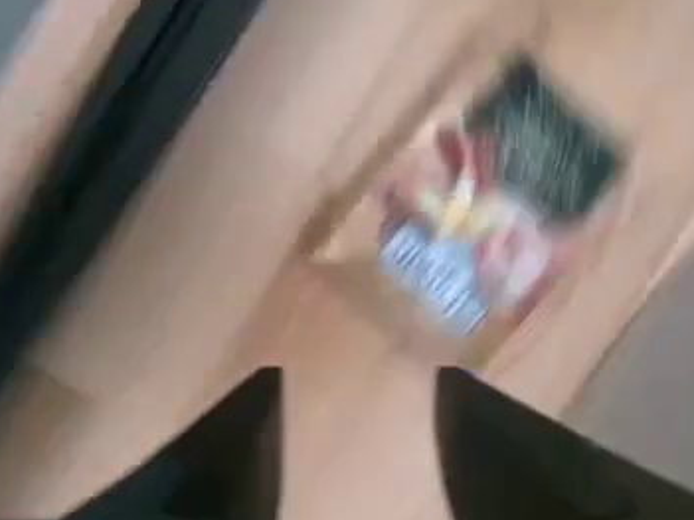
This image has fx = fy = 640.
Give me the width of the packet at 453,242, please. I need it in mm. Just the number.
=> 76
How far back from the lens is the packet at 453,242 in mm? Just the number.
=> 166
